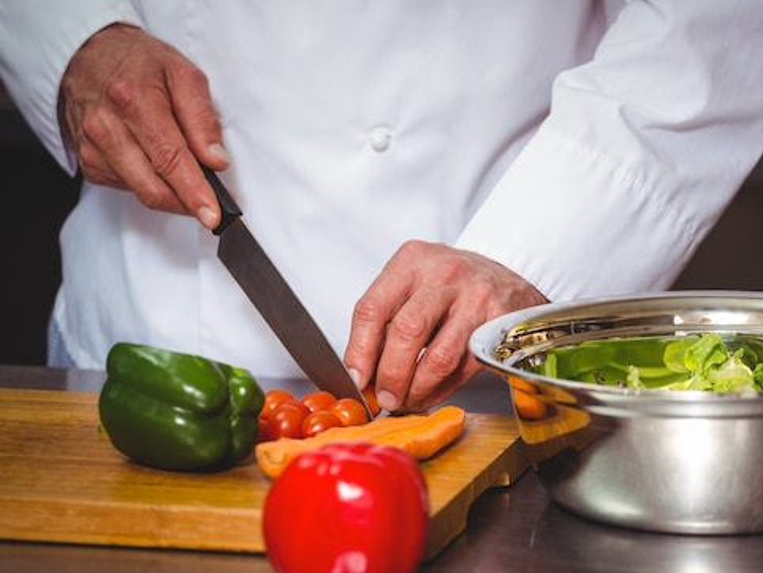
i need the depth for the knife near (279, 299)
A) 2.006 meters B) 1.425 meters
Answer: B)
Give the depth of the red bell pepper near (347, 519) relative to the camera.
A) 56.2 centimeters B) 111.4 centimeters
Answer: B)
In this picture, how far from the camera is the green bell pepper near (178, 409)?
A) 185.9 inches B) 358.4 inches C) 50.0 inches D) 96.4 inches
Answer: C)
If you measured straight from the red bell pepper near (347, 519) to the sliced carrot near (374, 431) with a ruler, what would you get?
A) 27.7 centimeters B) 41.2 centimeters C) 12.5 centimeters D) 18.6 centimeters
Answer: D)
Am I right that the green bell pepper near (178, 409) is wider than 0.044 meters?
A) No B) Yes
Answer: B)
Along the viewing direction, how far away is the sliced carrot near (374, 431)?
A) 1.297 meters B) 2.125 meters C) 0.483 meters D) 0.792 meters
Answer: A)
